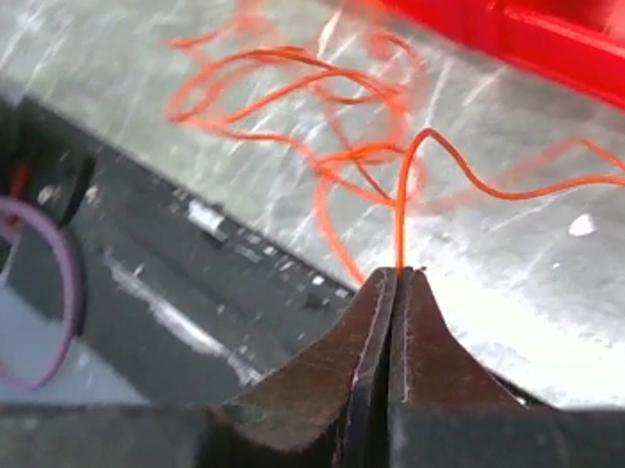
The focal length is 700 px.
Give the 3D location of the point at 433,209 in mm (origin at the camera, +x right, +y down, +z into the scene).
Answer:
(57, -12, 324)

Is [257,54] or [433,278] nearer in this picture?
[433,278]

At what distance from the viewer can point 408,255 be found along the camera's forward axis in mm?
330

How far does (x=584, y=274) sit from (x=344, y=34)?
18.2cm

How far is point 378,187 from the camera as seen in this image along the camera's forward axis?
1.132 ft

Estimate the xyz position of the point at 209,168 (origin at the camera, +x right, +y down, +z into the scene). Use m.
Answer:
(-0.059, -0.039, 0.427)

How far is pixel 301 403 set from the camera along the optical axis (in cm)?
8.2

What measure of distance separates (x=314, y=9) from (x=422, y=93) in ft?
0.303

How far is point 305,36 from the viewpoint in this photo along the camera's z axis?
38.8cm

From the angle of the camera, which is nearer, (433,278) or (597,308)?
(597,308)

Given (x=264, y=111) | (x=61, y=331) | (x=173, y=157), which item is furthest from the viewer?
(x=61, y=331)

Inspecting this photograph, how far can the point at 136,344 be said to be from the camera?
444 millimetres

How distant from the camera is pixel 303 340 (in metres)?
0.365

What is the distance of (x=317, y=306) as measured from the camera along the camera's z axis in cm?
36.2

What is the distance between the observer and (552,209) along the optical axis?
0.286m

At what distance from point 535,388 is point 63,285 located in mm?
335

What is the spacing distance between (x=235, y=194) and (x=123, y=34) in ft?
0.549
